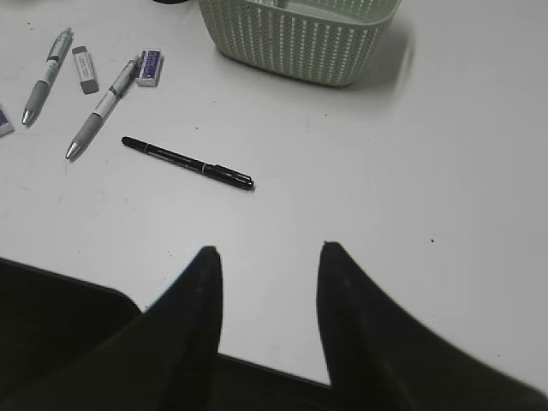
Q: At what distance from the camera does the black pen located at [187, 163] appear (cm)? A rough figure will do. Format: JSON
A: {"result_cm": 39}
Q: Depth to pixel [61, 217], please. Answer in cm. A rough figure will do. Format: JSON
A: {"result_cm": 37}
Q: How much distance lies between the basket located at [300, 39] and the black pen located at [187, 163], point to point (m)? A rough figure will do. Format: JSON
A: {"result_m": 0.16}
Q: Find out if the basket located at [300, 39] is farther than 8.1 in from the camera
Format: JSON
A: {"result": true}
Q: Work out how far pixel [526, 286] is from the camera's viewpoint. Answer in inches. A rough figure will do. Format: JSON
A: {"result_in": 13}
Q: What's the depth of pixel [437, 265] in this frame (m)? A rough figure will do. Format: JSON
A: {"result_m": 0.34}
